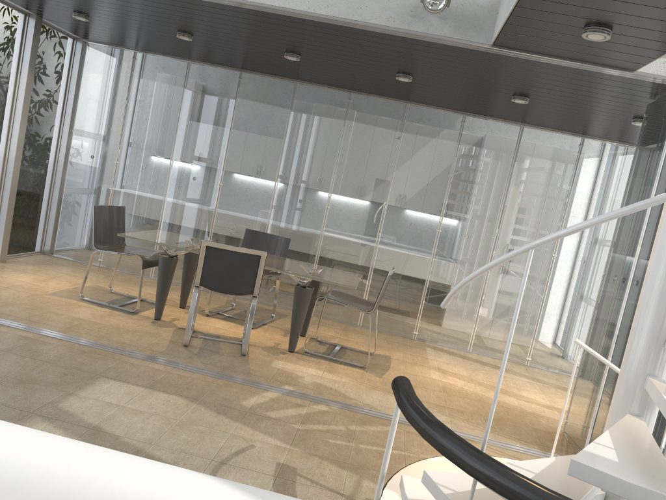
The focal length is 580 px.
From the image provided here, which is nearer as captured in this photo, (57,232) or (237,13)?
(237,13)

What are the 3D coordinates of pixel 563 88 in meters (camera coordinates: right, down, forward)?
(1.83, -1.28, 4.58)

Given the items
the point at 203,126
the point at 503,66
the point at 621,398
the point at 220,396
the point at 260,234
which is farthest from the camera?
the point at 203,126

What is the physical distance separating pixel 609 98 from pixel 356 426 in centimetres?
323

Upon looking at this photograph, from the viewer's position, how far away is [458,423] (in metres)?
4.39

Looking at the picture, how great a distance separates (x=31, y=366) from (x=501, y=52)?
378 cm

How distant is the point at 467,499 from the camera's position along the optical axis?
2389 millimetres

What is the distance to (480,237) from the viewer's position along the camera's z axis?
6.69 m

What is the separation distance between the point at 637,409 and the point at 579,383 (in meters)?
1.97

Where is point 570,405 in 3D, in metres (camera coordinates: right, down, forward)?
(1.92, 1.26, 4.67)

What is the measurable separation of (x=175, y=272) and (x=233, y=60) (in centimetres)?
264

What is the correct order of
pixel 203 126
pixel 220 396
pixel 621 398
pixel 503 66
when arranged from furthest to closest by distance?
pixel 203 126 > pixel 503 66 > pixel 220 396 > pixel 621 398

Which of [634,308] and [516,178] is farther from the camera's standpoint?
[516,178]

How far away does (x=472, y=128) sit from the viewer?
658 cm

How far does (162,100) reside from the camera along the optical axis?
699 cm

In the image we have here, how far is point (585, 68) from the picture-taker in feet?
12.7

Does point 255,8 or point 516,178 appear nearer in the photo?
point 255,8

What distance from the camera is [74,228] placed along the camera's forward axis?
23.8ft

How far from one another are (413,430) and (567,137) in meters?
4.05

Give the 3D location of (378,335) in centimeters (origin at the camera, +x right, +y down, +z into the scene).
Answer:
(53, 99, 669)

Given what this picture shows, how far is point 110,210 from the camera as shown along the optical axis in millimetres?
5836

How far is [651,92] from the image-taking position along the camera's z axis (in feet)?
13.8

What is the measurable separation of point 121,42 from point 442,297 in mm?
4761
